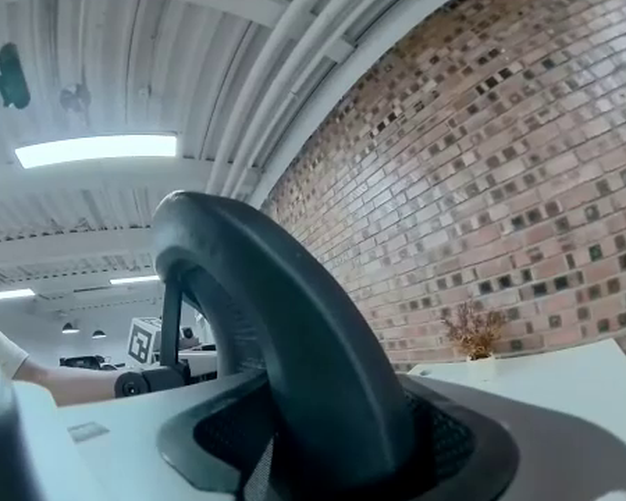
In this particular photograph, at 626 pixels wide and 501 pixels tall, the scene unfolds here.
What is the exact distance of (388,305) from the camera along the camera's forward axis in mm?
986

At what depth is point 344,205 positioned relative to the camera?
1.237 meters

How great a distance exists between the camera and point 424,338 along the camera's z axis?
0.823m

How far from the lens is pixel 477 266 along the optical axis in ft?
2.127

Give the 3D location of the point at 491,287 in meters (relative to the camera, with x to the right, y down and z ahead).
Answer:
(0.651, 0.125, 0.603)

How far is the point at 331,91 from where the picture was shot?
1296 millimetres

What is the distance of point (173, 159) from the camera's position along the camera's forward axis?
195.7cm

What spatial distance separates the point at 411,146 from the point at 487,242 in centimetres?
55.1

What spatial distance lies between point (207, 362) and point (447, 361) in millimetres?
936

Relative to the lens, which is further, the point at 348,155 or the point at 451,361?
the point at 348,155

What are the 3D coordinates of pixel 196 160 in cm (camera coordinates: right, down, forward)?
(-127.9, -99.2, 211.7)

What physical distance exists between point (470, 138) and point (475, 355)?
80.2 centimetres

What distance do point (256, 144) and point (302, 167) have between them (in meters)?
0.467

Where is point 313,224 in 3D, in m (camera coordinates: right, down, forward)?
(0.004, -0.183, 1.490)

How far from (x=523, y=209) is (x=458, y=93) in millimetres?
558

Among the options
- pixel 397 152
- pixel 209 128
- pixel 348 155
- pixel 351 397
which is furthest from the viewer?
pixel 209 128

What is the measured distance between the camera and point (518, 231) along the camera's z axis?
20.83 inches

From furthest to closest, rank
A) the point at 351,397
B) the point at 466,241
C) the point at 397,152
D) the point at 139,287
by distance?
the point at 139,287, the point at 397,152, the point at 466,241, the point at 351,397

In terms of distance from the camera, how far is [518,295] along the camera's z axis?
20.57 inches

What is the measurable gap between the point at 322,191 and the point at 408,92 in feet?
2.574

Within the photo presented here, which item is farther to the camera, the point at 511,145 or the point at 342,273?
the point at 342,273

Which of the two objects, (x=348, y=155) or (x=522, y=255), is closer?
(x=522, y=255)

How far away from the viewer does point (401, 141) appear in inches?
35.83
